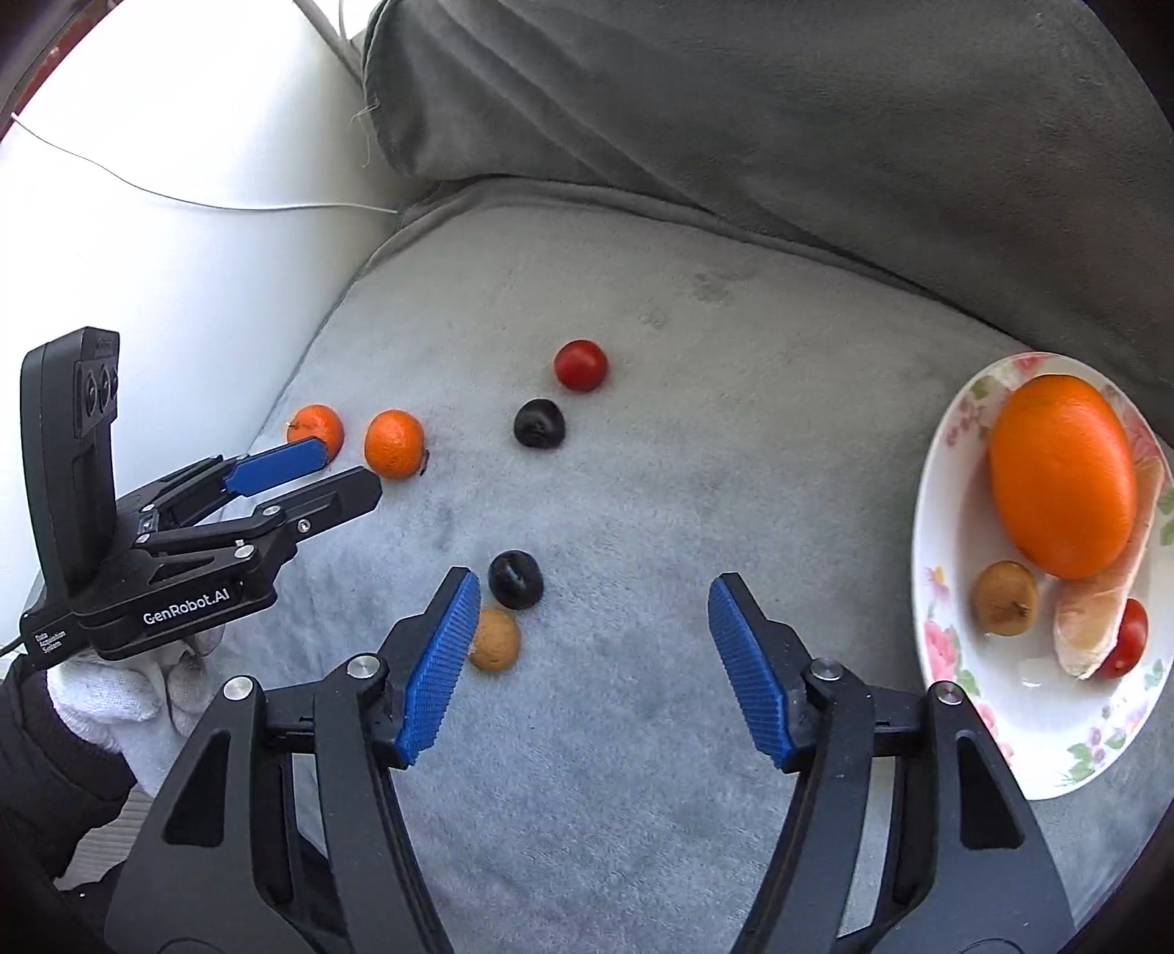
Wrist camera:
The red tomato less wide than 1 cm?
1) Yes
2) No
2

If you measured from the camera, would the floral plate or the small brown fruit be closer?
1) the floral plate
2) the small brown fruit
1

Width of the dark plum greater than 4 cm?
1) No
2) Yes
1

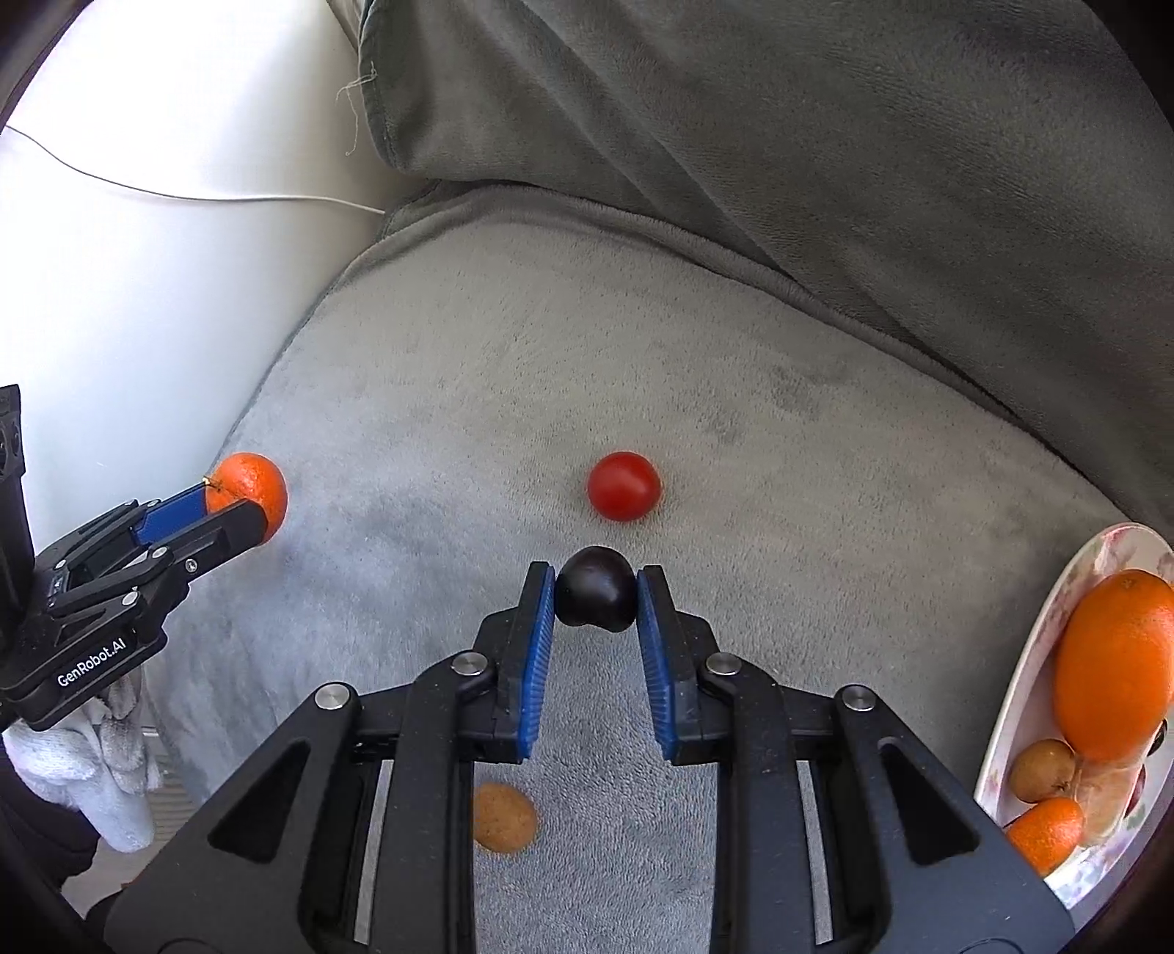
The red cherry tomato less wide than 1 cm?
1) Yes
2) No
2

If you measured from the camera, would the tangerine or the dark plum be closer?
1) the dark plum
2) the tangerine
1

